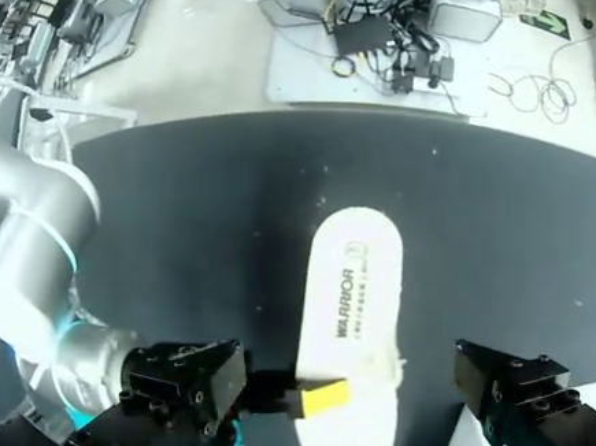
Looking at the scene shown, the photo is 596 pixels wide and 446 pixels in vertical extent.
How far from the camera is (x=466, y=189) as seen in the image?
0.937 feet

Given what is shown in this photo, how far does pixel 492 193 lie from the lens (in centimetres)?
27.7

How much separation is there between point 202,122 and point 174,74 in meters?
1.123

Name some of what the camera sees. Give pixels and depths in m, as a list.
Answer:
- white insole [352,286]: 0.197 m

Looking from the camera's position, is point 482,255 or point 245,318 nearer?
point 482,255

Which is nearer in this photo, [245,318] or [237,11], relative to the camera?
[245,318]

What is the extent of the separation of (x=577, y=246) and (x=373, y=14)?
989 millimetres

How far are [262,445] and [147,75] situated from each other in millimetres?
1617

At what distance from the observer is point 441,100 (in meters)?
0.846

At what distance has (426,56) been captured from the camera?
808 millimetres

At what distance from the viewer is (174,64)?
3.886 ft

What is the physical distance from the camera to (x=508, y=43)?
79.9cm

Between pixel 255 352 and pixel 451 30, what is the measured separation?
1.117 metres

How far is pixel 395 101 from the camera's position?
0.895m

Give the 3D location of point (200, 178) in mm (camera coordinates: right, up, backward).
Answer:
(-132, 61, -374)

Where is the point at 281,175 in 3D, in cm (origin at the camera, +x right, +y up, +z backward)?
(-2.0, 5.6, -34.2)

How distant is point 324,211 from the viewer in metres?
0.333

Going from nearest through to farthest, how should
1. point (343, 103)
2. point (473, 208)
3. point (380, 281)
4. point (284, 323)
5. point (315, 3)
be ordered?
point (380, 281) → point (473, 208) → point (284, 323) → point (315, 3) → point (343, 103)
